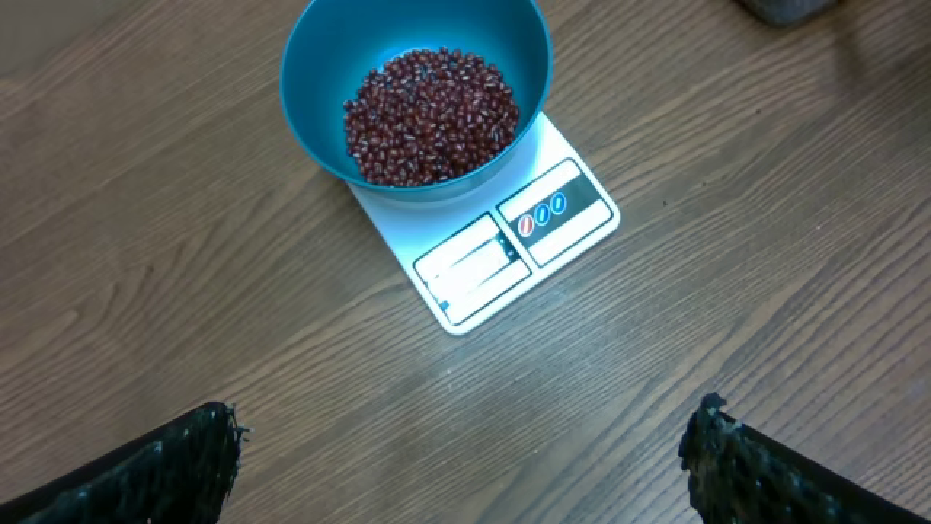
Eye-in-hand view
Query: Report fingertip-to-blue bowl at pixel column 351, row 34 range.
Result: Around 31.9 cm.
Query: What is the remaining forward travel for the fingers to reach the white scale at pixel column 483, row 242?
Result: Around 24.4 cm.
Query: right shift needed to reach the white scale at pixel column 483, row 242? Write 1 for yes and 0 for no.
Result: 1
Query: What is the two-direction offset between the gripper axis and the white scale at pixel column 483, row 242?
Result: Right: 1.2 cm and down: 6.5 cm.
